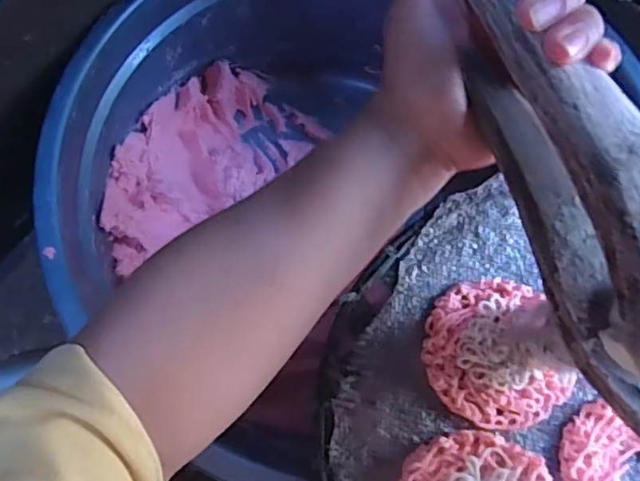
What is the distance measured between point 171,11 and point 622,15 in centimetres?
48.4

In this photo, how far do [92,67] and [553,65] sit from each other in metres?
0.296

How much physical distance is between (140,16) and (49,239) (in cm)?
18.7

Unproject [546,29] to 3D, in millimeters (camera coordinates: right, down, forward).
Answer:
(85, -82, 223)

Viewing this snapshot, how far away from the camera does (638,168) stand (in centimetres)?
21.8

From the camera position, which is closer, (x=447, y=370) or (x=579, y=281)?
(x=579, y=281)

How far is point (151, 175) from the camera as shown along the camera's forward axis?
0.445 metres

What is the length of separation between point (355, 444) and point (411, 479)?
31 mm

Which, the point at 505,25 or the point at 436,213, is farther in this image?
the point at 436,213

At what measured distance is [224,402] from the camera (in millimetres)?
232

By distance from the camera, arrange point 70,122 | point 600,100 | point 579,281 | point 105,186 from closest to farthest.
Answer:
point 600,100
point 579,281
point 70,122
point 105,186

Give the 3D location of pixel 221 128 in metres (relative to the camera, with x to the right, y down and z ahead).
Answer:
(-0.099, -0.112, 0.533)

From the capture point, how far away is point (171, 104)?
1.600 ft

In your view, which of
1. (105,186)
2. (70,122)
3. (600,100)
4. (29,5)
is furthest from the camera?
(105,186)

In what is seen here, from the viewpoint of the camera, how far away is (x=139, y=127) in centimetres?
45.5

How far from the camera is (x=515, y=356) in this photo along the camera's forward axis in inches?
12.85

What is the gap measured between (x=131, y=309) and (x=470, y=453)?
194mm

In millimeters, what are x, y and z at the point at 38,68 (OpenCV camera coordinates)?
(-201, -123, 356)

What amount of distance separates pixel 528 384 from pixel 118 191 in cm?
31.0

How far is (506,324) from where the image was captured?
330 mm

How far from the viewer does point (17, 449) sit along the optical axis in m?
0.181

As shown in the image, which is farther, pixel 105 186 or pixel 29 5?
pixel 105 186

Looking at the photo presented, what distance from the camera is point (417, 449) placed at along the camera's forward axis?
0.313m
